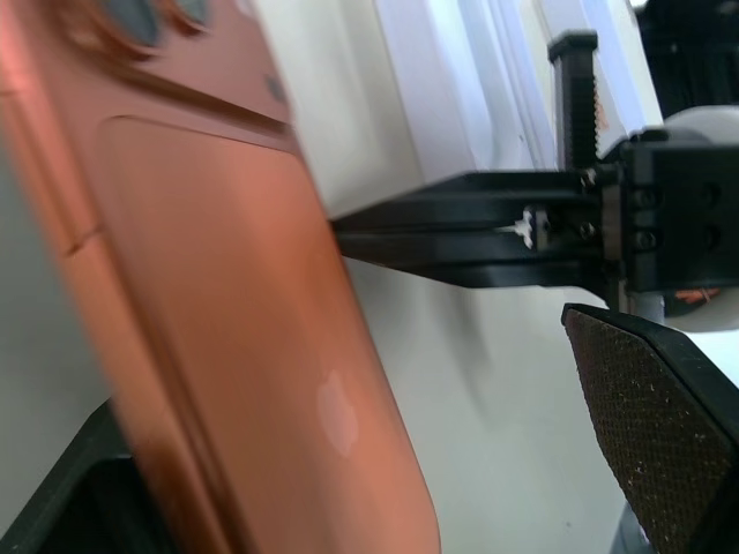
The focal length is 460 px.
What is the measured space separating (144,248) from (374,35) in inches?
5.96

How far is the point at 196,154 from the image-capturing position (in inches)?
3.05

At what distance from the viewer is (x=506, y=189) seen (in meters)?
0.128

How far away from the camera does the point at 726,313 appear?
0.129m

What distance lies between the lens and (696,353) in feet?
0.223

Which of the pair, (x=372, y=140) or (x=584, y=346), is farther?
(x=372, y=140)

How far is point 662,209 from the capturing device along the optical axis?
0.393 feet

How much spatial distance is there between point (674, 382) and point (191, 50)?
0.092 m

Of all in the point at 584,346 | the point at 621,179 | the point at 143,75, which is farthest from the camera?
the point at 621,179

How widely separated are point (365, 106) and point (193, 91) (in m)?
0.098

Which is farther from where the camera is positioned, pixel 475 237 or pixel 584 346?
pixel 475 237

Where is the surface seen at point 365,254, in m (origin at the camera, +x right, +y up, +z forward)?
(-0.001, 0.007, 0.123)

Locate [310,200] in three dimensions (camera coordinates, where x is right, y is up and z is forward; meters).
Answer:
(-0.015, 0.020, 0.114)

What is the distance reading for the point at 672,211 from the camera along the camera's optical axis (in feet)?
0.393

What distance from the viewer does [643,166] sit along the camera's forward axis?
0.121m

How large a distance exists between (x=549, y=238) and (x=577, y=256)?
0.034 ft

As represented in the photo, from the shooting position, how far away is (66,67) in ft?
0.181

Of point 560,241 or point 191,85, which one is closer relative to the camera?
point 191,85

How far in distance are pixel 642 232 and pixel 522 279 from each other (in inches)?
1.32

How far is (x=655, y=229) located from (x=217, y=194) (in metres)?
0.110

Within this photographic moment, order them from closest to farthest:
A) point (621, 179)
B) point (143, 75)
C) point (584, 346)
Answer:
point (143, 75), point (584, 346), point (621, 179)

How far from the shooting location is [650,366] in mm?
69

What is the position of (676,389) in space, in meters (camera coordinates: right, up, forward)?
(0.043, -0.016, 0.064)
